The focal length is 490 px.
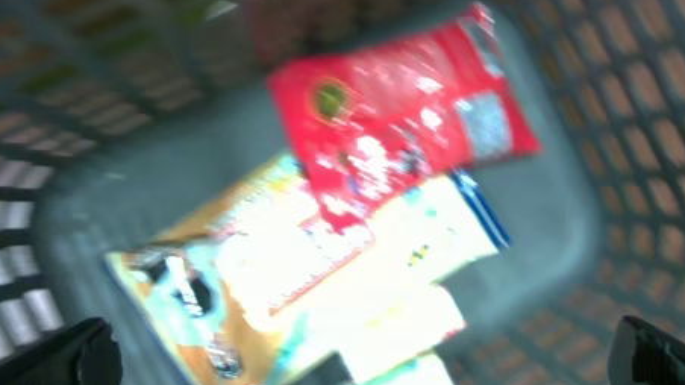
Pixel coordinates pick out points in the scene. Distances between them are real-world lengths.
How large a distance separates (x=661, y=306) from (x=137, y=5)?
308 millimetres

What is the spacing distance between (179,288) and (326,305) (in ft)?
0.290

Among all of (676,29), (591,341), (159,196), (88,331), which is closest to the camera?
(88,331)

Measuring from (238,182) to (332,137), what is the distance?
0.250ft

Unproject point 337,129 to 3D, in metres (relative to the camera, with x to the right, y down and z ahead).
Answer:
(-0.003, -0.040, 0.309)

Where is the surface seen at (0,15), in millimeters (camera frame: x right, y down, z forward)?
(-115, -59, 166)

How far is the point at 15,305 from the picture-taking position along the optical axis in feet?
0.938

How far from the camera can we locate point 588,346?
0.279m

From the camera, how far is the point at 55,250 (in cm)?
32.5

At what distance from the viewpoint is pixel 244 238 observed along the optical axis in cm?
30.6

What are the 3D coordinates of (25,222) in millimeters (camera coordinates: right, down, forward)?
(-196, 18, 312)

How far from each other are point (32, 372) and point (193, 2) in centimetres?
17.2

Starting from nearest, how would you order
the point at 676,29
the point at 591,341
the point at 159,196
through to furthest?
the point at 676,29 < the point at 591,341 < the point at 159,196

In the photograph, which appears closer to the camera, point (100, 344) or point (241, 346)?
point (100, 344)

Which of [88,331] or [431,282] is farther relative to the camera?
[431,282]

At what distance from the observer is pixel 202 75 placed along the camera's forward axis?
28.6cm

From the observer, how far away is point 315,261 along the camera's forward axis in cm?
30.7

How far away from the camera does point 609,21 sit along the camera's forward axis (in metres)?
0.262

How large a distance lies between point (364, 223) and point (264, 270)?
0.067 metres

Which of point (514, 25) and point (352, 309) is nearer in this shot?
point (352, 309)

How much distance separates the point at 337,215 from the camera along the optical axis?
308mm

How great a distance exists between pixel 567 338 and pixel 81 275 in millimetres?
311

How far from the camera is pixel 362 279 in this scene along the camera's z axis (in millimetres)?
309
